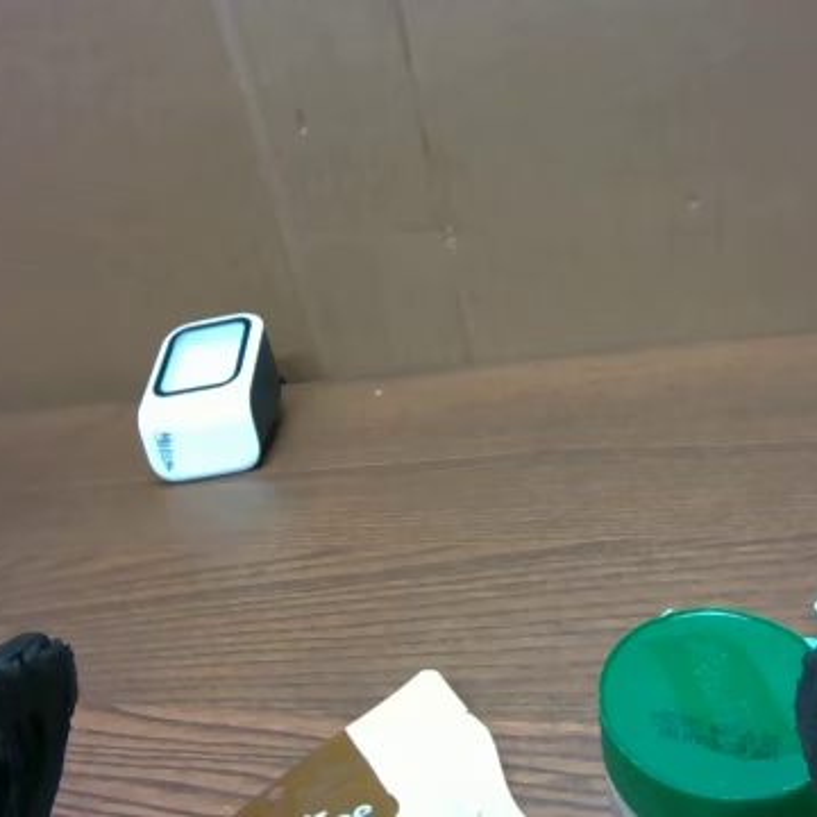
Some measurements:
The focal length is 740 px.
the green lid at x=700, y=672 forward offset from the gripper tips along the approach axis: 8.6 centimeters
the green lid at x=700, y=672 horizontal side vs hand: right
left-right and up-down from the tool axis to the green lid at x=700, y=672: right: 7.0 centimeters and down: 8.3 centimeters
